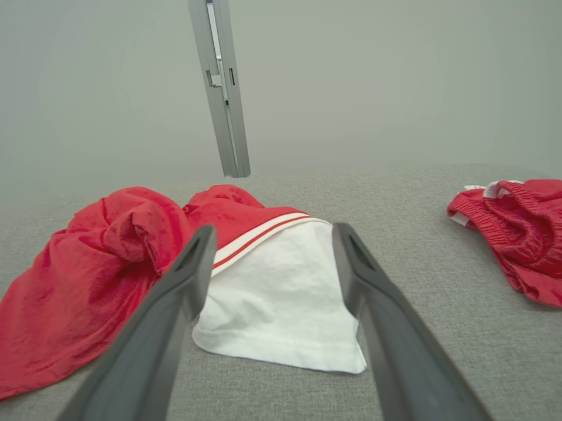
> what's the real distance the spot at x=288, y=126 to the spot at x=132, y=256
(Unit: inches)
22.6 inches
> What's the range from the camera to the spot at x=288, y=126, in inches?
27.9 inches
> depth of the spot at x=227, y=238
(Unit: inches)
9.1 inches
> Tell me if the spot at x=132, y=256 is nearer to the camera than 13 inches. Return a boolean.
true
